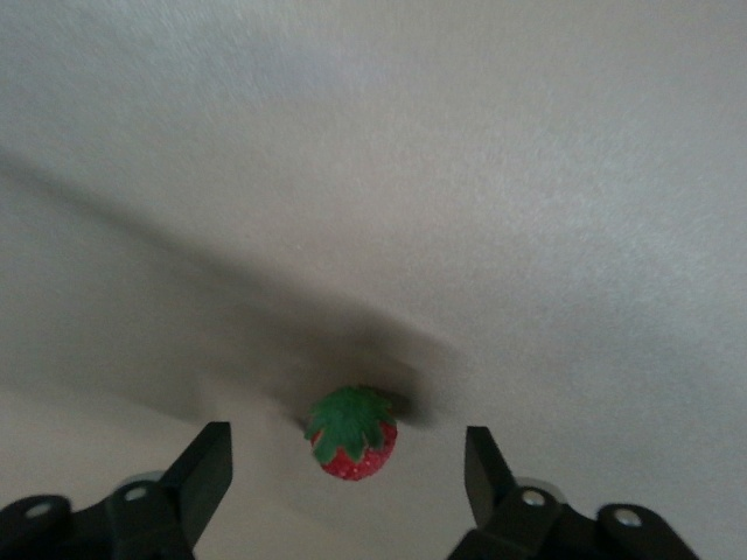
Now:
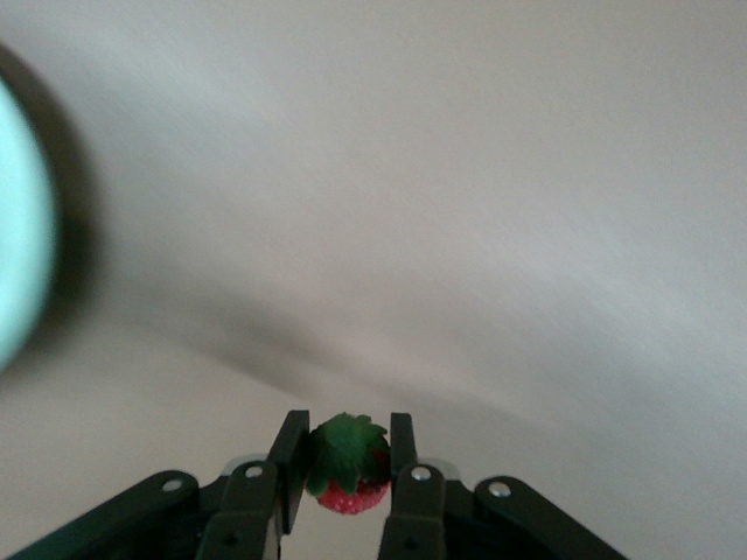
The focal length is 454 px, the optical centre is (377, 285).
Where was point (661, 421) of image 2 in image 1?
[714, 214]
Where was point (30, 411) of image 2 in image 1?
out of view
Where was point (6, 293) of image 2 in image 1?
out of view
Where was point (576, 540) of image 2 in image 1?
on the gripper
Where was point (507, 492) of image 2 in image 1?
on the gripper
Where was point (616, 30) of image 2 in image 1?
out of view
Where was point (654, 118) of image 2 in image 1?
out of view
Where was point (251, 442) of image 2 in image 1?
[44, 203]
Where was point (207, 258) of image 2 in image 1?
out of view
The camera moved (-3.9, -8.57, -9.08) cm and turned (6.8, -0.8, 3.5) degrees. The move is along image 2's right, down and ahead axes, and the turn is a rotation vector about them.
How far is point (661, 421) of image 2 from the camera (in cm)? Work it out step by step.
In image 1: (714, 214)
Lens distortion: small
With the camera's turn undone = (714, 214) rotated by (-6.8, 0.8, -3.5) degrees = (716, 247)
Shift in y = 247 - 421 = -174 px
Pixels from centre = 247 - 285 = -38 px
Depth = (focal length * move down - pixels from centre * move ahead) / shift = (454 * (-8.57) - (-38) * (-9.08)) / (-174) = (-3890.78 - 345.04) / (-174) = -4235.82 / (-174) = 24.3 cm
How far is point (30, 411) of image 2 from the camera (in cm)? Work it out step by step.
In image 1: out of view, so can't triangulate
Estimated depth: about 23.3 cm
